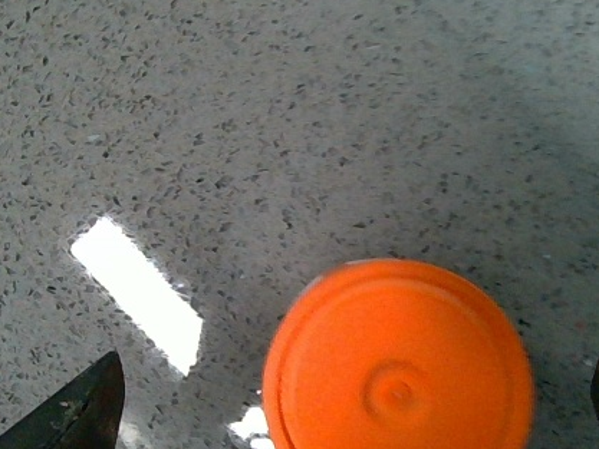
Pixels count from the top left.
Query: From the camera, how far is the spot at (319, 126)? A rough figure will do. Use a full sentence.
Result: Along the camera's viewing axis, the spot at (319, 126) is 7 inches out.
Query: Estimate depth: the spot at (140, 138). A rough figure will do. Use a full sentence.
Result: In this image, the depth of the spot at (140, 138) is roughly 7 inches.
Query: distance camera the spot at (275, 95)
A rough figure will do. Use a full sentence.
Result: The distance between the lens and the spot at (275, 95) is 7 inches.
